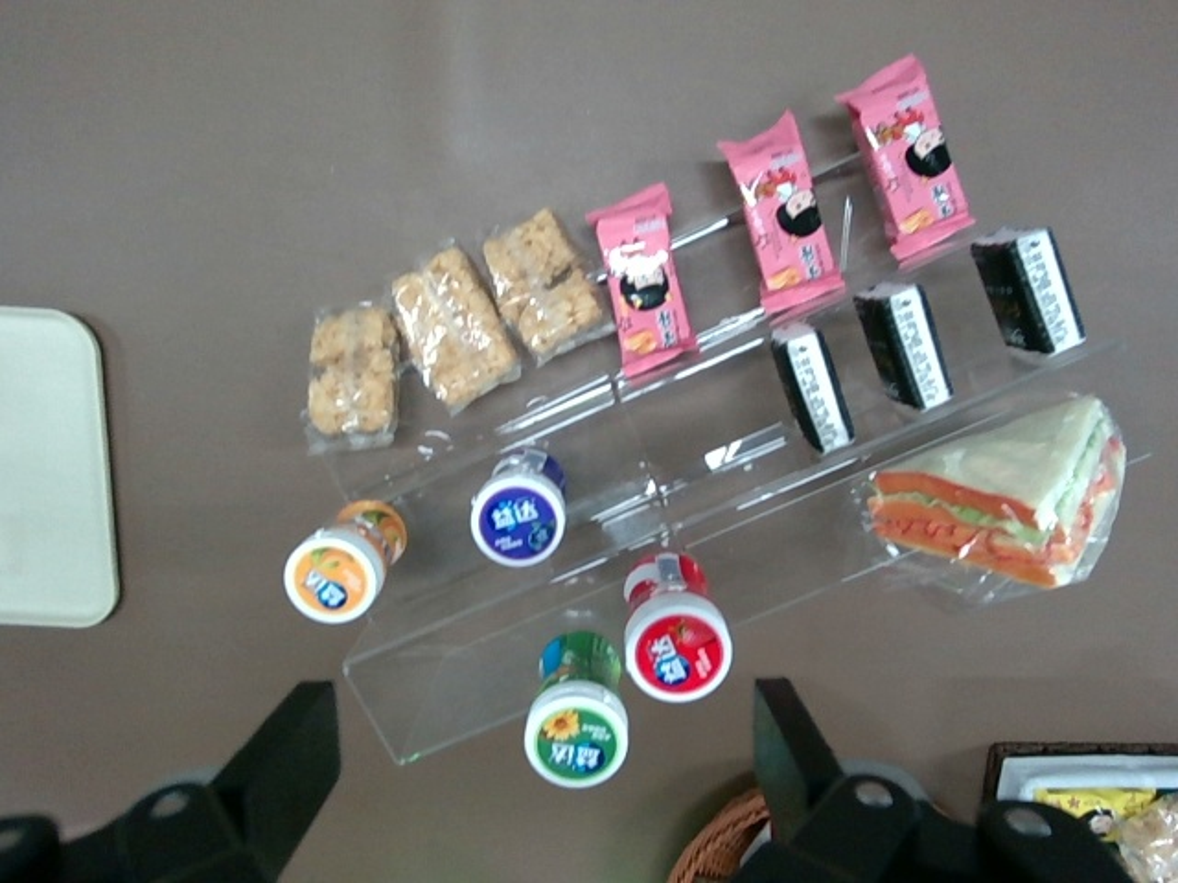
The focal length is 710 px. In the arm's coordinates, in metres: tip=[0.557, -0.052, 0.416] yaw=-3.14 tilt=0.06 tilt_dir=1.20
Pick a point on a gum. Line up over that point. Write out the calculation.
Gum: at (578, 710)
Where the gripper would land: (598, 412)
Error right in the picture ≈ -0.007 m
Error up in the picture ≈ -0.125 m
Picture right, in the arm's axes = (cos(yaw), sin(yaw)) = (cos(-3.14), sin(-3.14)) = (-1.000, -0.002)
Picture up, in the arm's axes = (-sin(yaw), cos(yaw)) = (0.002, -1.000)
Move = error right × picture right + error up × picture up = -0.007 × (-1.000, -0.002) + (-0.125) × (0.002, -1.000) = (0.007, 0.125) m
Goal = tip + move = (0.557, -0.052) + (0.007, 0.125) = (0.564, 0.073) m
Length of the move = √(0.007² + 0.125²) = 0.125 m
Lined up to begin with (within 0.02 m)? 0.125 ≥ 0.02, so no
